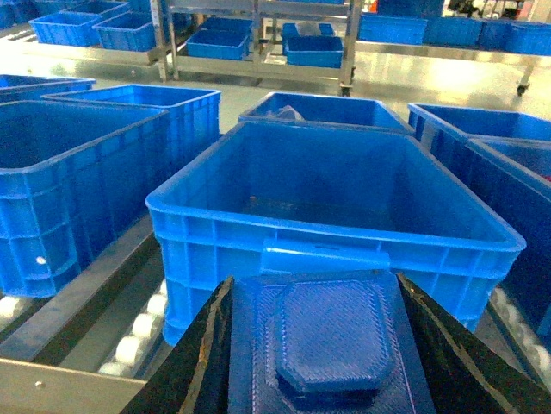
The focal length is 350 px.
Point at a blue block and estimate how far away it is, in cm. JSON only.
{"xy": [194, 109], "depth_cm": 88.8}
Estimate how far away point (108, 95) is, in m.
1.01
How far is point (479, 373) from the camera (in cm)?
6.3
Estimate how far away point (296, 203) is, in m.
0.71
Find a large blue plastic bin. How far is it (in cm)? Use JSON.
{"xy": [280, 197], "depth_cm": 71.4}
